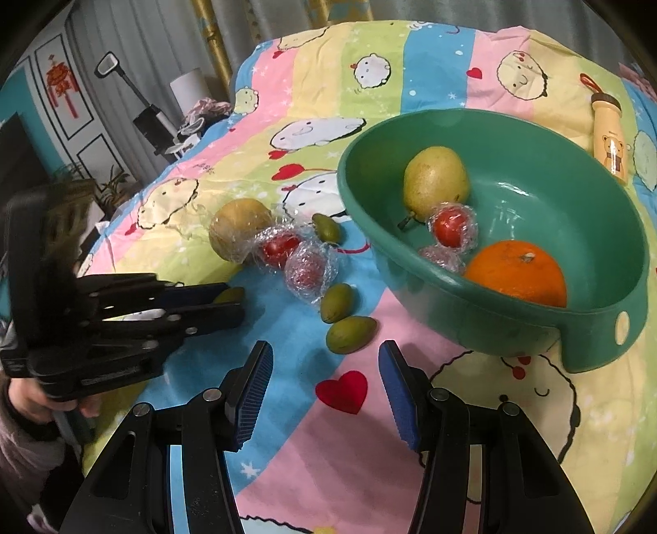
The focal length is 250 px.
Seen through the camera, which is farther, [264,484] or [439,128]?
[439,128]

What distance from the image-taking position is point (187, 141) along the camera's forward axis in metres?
0.580

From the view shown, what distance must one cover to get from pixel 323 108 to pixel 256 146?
17.4cm

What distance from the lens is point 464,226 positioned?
0.472ft

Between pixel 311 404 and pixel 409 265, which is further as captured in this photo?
pixel 311 404

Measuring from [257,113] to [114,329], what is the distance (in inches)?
23.42

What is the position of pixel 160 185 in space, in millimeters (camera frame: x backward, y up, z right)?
(-389, 184, -322)

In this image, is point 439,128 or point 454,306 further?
point 439,128

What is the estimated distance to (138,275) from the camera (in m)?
0.160

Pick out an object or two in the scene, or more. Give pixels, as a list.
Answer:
- cream bottle (610, 139)

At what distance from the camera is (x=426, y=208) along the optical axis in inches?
6.74

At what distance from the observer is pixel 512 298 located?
6.2cm

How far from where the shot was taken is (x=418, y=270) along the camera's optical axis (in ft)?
0.265

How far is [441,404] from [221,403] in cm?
7.1

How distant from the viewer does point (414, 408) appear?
71 millimetres

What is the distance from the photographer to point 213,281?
207 mm

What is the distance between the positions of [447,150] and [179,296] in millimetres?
227

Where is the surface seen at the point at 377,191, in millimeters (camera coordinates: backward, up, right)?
(-174, 65, 37)
